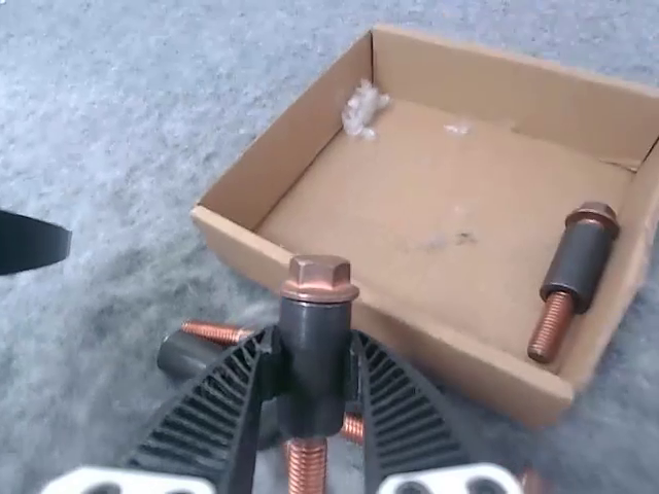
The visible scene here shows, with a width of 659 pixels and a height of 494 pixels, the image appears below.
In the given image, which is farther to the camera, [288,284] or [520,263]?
[520,263]

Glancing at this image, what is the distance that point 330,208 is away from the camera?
236mm

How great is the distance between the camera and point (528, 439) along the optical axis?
16.4 centimetres

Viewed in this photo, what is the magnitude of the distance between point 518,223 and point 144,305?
0.578 ft

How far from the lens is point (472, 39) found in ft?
1.09

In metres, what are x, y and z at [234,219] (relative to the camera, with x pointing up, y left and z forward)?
(0.013, 0.050, 0.219)

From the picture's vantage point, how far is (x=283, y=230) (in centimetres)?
23.0

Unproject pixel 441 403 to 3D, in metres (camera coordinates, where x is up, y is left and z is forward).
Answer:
(-0.031, -0.020, 0.093)

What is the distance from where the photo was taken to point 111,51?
399 mm

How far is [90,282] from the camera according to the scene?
22.4cm

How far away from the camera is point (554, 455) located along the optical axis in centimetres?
16.0

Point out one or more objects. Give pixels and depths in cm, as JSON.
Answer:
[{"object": "cardboard box", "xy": [432, 351], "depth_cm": 15.5}]

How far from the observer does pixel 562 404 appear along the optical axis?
0.14m

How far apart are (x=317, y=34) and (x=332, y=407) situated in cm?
32.8

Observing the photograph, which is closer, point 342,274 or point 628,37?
point 342,274

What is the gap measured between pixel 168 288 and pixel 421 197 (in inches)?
5.11

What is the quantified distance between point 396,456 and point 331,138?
0.21 metres

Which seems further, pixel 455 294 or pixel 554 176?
pixel 554 176
